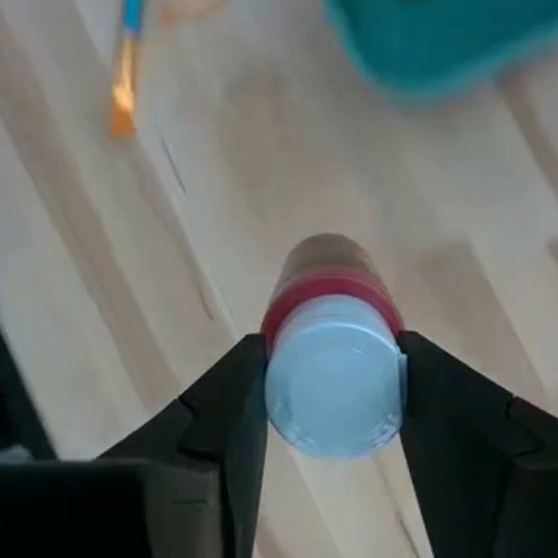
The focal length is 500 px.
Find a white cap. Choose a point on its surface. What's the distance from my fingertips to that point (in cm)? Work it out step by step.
Where the fingertips would meet: at (340, 359), depth ~ 10.9 cm
White cap: at (334, 389), depth ~ 8.9 cm
Ahead = object depth - fingertip depth = 8.9 - 10.9 = -2.0 cm
Right of the fingertips ~ -0.3 cm
Down from the fingertips ~ 0.2 cm
Distance = sqrt(ahead**2 + right**2 + down**2) = sqrt((-2.0)**2 + (-0.3)**2 + 0.2**2) = 2.0 cm
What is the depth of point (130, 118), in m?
0.286
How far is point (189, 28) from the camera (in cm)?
27.6
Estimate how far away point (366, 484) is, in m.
0.266
